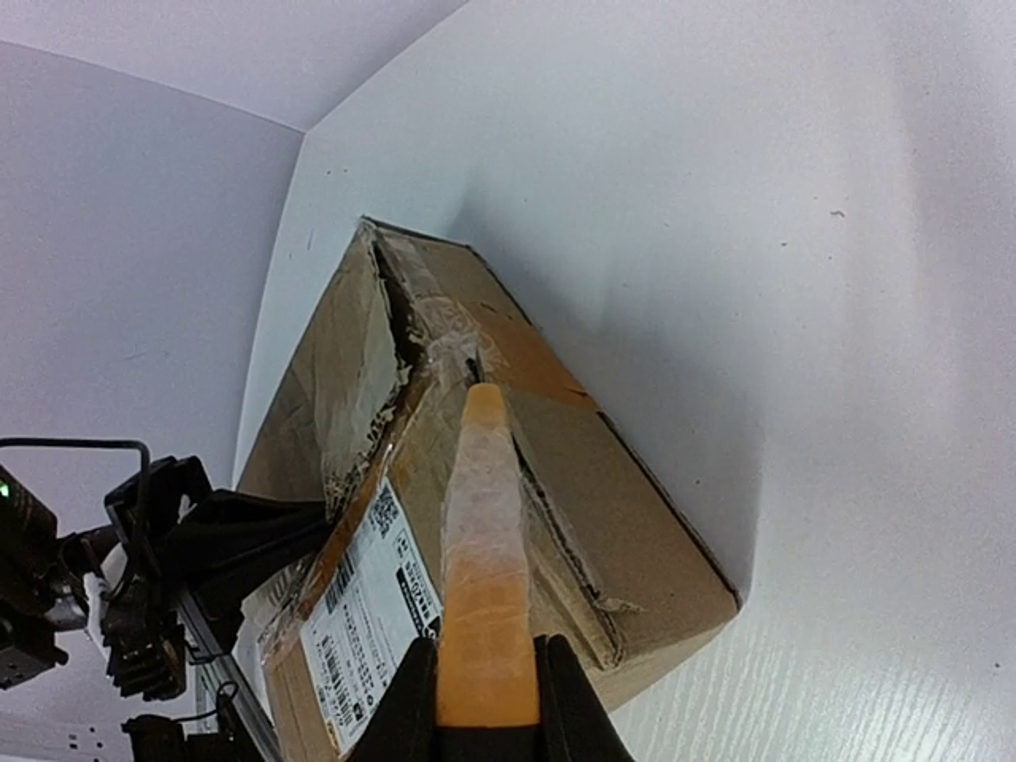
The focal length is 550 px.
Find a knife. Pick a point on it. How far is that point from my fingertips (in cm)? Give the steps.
Where the fingertips would meet: pixel (493, 660), depth ≈ 9.3 cm
Knife: pixel (481, 538), depth ≈ 9.2 cm
Forward = object depth − fingertip depth = 9.2 − 9.3 = -0.1 cm
Right of the fingertips ≈ -0.2 cm
Down from the fingertips ≈ -2.5 cm
Total distance = √(forward² + right² + down²) = √((-0.1)² + (-0.2)² + (-2.5)²) = 2.5 cm
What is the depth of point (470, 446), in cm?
11.7
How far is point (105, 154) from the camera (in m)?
0.53
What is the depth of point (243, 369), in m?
0.68
